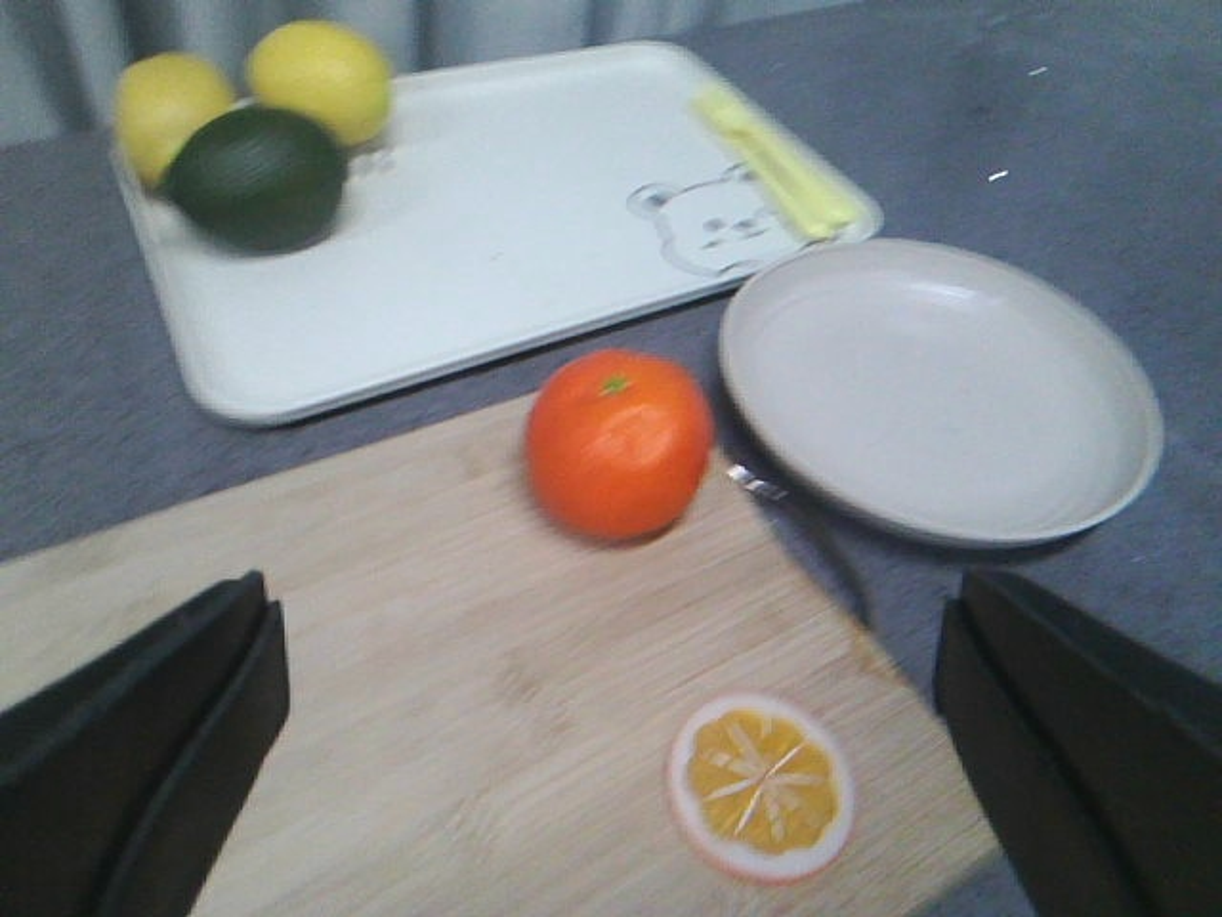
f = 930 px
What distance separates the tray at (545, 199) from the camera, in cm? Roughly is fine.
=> 55 cm
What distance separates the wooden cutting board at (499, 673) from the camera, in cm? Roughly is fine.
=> 31 cm
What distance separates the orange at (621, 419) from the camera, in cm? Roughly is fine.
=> 33 cm
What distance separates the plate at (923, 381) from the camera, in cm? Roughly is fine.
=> 46 cm
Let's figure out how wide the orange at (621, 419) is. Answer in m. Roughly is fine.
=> 0.07 m
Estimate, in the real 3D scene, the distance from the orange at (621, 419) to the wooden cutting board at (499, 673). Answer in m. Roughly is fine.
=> 0.10 m
